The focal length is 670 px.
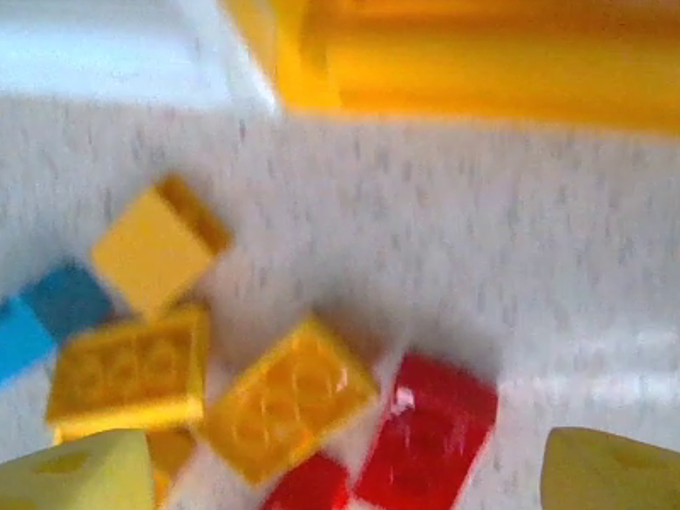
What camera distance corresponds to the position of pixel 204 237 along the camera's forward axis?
0.701 ft

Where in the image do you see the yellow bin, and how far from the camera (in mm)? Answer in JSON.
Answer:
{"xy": [538, 72], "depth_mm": 133}

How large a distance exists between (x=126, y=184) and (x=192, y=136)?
0.03 m

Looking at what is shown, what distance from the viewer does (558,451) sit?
89 millimetres

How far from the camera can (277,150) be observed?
20.3cm

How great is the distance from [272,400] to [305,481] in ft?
0.12

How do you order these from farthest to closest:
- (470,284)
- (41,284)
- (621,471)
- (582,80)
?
1. (41,284)
2. (470,284)
3. (582,80)
4. (621,471)

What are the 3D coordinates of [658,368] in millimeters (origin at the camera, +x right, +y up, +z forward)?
(93, -33, 196)

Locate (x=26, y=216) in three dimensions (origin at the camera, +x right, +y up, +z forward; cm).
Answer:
(-11.5, 1.4, 24.2)

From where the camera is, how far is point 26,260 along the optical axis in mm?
250

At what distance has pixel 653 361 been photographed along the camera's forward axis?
7.70 inches

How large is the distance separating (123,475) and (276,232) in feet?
0.44

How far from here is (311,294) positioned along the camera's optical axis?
0.722 feet

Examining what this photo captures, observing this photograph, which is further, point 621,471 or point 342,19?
point 342,19

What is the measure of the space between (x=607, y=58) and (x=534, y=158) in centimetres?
5.6

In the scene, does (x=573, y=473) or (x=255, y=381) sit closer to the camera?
(x=573, y=473)

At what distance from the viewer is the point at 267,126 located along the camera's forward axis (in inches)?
7.91

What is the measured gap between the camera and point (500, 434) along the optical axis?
0.22 metres
